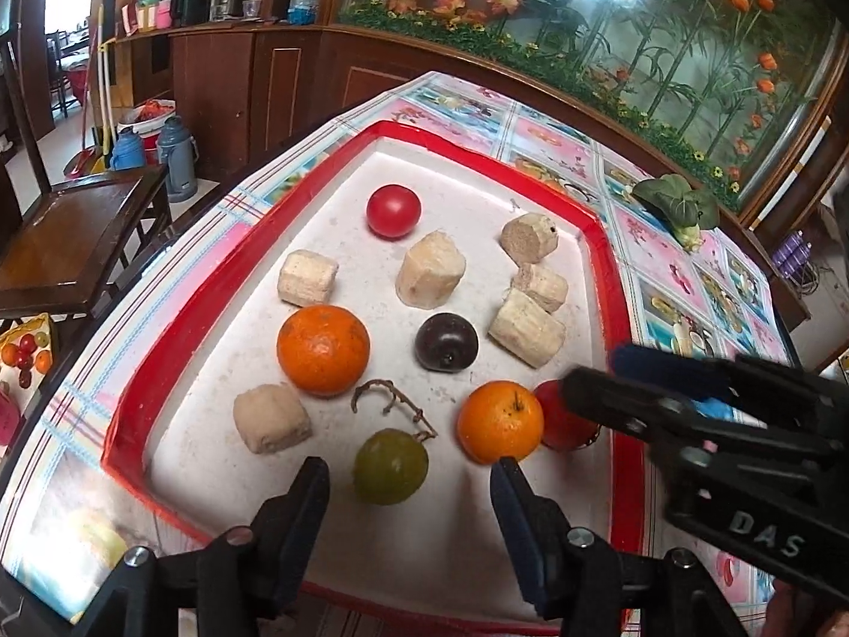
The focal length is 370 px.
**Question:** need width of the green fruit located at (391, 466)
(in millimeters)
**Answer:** about 26 millimeters

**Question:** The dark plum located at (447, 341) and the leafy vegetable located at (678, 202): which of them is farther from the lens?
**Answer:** the leafy vegetable

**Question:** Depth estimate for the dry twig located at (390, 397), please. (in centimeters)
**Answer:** about 15.4 centimeters

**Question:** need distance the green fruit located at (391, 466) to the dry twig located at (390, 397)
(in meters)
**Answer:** about 0.042 meters

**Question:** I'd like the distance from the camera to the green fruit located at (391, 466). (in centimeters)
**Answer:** about 11.7 centimeters

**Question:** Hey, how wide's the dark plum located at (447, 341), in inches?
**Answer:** about 1.1 inches

